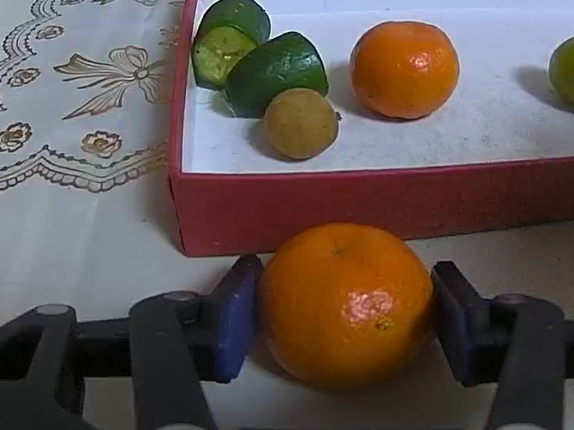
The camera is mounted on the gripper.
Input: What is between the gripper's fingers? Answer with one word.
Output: Orange
Input: Tell me the width of the brown longan located at [301, 122] in the real world. I need it in centimetres.
Output: 2.7 centimetres
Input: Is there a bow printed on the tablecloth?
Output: Yes, there is
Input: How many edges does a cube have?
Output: 12 edges
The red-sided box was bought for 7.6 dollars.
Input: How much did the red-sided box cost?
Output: 7.6 dollars
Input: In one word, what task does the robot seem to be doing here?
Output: Picking
